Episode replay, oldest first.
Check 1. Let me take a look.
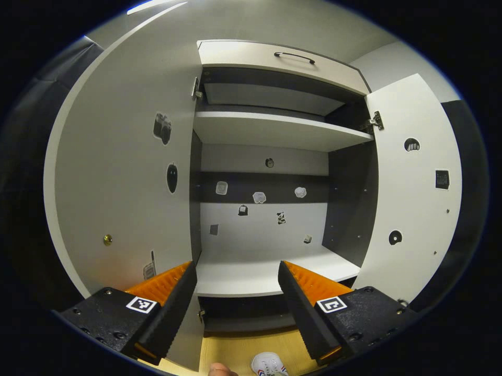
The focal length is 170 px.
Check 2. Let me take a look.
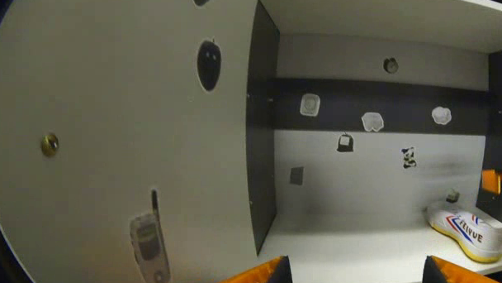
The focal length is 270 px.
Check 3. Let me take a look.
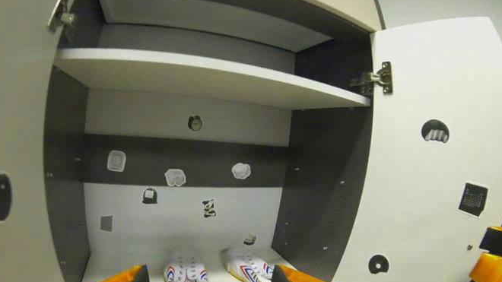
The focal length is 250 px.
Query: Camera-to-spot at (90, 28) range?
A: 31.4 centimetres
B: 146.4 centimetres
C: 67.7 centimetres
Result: A
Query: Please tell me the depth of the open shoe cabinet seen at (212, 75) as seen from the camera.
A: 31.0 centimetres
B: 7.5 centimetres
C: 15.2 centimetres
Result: A
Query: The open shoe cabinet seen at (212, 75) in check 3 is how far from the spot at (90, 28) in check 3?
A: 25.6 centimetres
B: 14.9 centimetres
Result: A
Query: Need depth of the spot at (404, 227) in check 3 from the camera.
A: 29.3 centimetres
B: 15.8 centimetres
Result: A
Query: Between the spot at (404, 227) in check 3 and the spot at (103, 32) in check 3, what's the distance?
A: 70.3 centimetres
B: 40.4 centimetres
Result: A
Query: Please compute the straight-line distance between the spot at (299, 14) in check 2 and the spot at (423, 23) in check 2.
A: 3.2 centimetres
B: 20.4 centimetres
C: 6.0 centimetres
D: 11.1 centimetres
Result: B
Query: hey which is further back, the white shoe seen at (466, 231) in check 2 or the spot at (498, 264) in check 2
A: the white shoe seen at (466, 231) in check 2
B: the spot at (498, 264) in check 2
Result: A
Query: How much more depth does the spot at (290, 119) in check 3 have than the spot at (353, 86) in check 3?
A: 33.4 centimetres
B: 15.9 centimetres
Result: B
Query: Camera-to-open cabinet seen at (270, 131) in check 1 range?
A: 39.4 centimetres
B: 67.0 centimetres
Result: A
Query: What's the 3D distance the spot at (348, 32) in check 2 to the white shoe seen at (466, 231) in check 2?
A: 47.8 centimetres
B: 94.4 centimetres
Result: A
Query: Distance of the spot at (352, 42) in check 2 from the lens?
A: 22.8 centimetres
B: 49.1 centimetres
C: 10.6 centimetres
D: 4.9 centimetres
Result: B
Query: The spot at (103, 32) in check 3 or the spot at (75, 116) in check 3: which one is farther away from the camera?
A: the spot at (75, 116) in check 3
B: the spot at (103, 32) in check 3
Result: B
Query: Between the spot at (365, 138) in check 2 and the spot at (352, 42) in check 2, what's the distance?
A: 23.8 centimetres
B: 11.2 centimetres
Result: A
